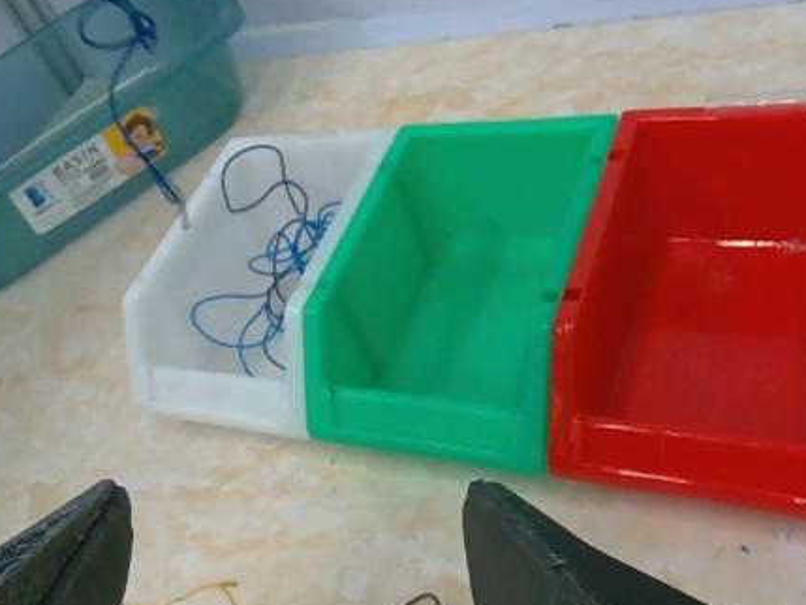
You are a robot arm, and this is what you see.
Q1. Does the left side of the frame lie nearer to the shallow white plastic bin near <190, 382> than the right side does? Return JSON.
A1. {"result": "yes"}

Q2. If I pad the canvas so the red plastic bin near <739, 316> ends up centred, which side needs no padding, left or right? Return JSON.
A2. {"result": "left"}

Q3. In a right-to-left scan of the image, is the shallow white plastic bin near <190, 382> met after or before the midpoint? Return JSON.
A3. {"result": "after"}

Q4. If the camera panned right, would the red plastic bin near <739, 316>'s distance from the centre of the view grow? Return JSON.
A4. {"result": "no"}

